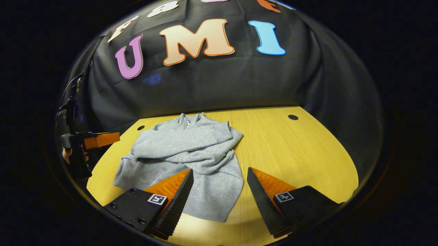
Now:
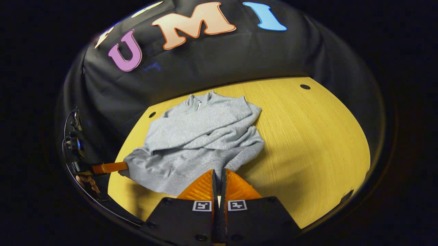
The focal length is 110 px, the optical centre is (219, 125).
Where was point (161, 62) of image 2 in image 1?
[158, 77]
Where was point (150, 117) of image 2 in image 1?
[138, 129]
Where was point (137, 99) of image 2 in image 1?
[130, 108]
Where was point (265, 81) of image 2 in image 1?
[253, 109]
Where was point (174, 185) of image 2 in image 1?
hidden
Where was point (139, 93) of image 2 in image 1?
[133, 103]
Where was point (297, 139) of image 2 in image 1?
[274, 168]
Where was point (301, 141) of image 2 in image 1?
[278, 170]
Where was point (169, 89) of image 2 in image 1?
[162, 105]
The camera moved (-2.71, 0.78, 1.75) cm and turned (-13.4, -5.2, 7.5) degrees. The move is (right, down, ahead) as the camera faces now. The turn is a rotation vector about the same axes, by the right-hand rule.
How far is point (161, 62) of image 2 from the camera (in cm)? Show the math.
Same point in image 1: (158, 77)
Lens distortion: too large to triangulate
Depth ≈ 41.1 cm
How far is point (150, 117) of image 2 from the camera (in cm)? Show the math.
Same point in image 1: (138, 129)
Lens distortion: too large to triangulate
Depth ≈ 56.6 cm
